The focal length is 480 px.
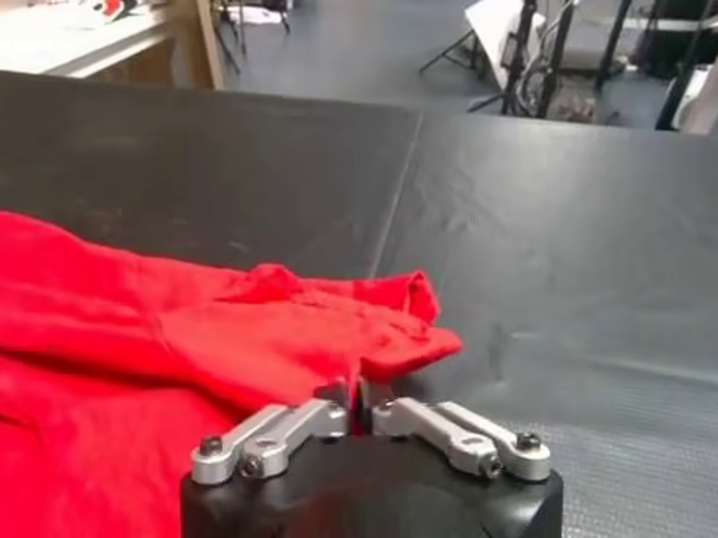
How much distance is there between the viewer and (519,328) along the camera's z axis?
0.309 m

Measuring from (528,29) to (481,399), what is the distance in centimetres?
219.6

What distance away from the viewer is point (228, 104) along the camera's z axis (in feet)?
1.938

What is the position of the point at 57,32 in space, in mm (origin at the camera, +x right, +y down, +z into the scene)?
(-581, -456, 895)

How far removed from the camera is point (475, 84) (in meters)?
3.090

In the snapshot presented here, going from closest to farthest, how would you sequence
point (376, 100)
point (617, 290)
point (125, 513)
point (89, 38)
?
point (125, 513), point (617, 290), point (89, 38), point (376, 100)

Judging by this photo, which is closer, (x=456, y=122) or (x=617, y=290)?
(x=617, y=290)

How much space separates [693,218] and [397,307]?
28.3 cm

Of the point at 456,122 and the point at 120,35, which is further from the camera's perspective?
the point at 120,35

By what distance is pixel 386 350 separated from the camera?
26.5cm

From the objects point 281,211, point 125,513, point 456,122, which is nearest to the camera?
point 125,513

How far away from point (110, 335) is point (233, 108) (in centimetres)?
40.8

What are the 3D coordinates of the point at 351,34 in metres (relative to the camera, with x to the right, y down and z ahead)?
(-0.065, -1.934, 3.992)

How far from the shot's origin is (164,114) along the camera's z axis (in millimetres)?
571

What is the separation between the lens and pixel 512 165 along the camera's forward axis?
474 mm

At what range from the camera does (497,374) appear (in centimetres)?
28.1

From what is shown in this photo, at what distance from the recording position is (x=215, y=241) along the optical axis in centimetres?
37.4

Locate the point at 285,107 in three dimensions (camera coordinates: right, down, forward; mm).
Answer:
(-90, -197, 586)

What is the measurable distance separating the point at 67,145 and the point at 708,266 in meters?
0.603

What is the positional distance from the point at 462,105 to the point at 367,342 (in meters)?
2.784

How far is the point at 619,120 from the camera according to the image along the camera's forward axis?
8.719 ft

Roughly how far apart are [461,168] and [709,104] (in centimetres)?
135.5
